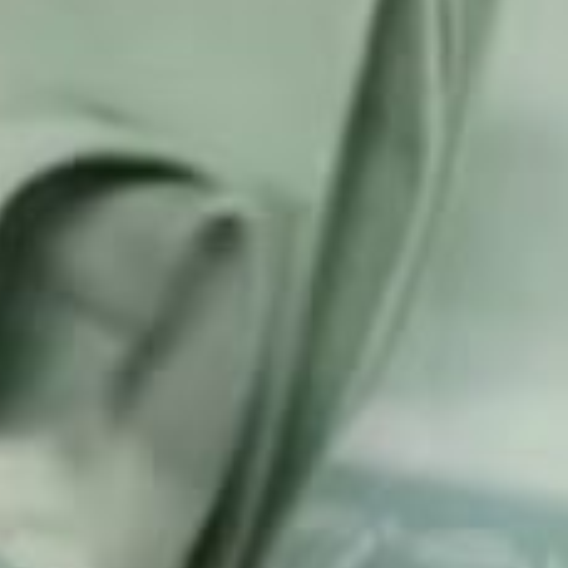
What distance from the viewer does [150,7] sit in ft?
0.77

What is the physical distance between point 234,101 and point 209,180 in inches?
0.68

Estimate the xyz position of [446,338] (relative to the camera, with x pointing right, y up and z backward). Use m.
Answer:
(0.033, -0.011, -0.233)

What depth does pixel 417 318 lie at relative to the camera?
0.770ft

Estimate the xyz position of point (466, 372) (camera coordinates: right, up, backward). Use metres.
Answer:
(0.037, -0.018, -0.234)

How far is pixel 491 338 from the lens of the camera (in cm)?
22.8

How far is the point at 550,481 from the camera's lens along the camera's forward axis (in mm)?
236

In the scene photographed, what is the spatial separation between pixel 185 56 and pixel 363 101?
0.04 meters

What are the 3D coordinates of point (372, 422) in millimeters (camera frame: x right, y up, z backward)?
(19, -30, -250)

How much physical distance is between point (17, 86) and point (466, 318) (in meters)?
0.11

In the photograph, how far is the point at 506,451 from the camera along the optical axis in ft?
0.78

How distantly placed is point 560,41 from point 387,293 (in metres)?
0.06

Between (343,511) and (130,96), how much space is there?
10.7 cm

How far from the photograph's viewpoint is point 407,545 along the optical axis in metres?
0.26

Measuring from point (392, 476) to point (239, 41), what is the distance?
10.0 centimetres

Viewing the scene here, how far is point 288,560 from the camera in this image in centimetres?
27.9

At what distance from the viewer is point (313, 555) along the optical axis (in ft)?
0.90

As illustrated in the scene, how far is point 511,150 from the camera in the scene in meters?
0.21
